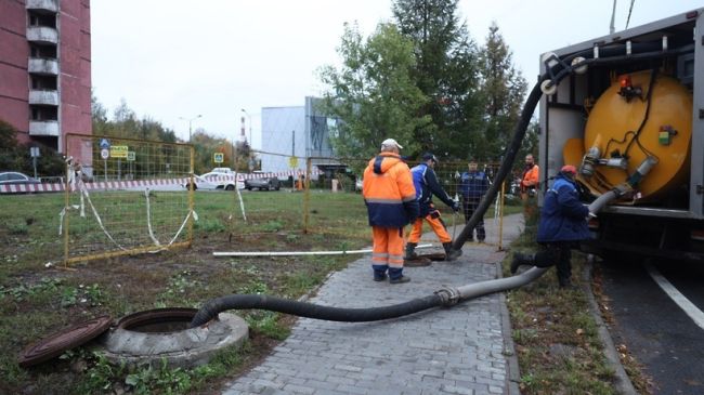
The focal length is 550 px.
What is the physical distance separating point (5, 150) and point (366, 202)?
38.8 metres

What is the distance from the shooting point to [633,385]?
3.96 meters

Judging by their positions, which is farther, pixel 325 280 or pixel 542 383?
pixel 325 280

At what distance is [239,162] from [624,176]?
7241 mm

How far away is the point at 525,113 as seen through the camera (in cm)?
764

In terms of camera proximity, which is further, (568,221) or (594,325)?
(568,221)

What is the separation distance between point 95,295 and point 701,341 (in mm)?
5802

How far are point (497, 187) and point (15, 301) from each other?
244 inches

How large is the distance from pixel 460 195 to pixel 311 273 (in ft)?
14.5

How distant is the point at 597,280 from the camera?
7.55m

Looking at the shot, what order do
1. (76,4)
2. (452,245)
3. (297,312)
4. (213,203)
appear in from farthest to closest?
(76,4) > (213,203) > (452,245) > (297,312)

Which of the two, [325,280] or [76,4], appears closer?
[325,280]

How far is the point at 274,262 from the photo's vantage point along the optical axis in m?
8.05

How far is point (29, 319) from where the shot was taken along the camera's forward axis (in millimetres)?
4879

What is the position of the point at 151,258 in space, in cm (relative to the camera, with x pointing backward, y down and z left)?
(-793, 87, 287)

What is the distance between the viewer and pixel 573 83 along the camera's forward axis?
882cm

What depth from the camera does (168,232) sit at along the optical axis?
9.76 m

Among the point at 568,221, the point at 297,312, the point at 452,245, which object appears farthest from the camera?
the point at 452,245

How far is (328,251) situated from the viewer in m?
9.14

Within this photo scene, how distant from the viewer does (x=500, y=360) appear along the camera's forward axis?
4320 millimetres

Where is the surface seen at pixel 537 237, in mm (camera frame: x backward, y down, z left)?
(-6605, 478, -2215)

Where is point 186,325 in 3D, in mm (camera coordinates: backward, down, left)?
(-4727, 1091, 1409)

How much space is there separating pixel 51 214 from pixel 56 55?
40.7 meters
